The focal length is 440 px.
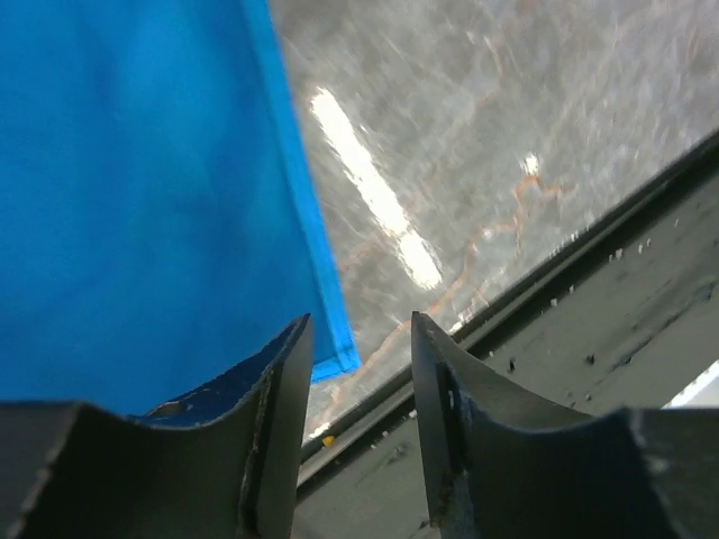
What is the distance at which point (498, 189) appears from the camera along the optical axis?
0.196 meters

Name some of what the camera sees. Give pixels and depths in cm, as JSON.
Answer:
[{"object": "black rail", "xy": [584, 292], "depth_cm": 22.8}, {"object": "napkin", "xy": [135, 168], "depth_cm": 14.8}]

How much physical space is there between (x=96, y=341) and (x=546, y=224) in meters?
0.197

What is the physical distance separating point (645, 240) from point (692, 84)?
79 millimetres

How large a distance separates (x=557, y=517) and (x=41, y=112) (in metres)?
0.169

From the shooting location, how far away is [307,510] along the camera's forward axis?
20.8 centimetres

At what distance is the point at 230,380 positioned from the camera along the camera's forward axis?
0.300 feet

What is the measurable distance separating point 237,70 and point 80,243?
0.080 metres

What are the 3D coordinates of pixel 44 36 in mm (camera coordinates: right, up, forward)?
(-97, 71, 131)

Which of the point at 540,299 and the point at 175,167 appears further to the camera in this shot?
the point at 540,299

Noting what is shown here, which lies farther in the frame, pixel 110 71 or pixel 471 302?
pixel 471 302

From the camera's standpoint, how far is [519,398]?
0.262ft

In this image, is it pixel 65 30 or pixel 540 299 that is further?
pixel 540 299

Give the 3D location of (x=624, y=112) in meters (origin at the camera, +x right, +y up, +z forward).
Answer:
(0.122, 0.075, 0.206)

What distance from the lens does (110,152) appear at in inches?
5.69

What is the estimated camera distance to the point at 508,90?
185 millimetres

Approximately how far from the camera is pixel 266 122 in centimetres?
15.7

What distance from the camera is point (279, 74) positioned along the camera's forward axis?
0.507 ft
